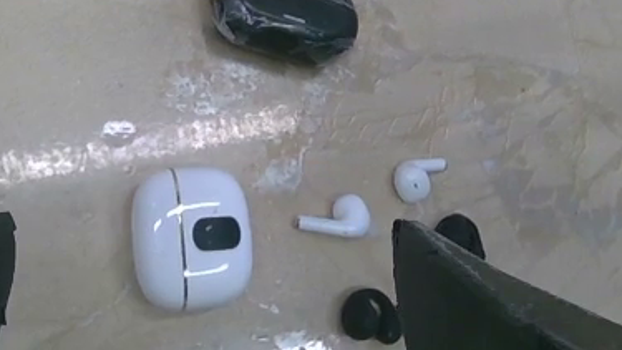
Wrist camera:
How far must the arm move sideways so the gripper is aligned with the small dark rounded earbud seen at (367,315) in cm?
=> Something like 6.3 cm to the right.
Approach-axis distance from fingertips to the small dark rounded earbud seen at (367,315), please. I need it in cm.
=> Roughly 4.0 cm ahead of the tips.
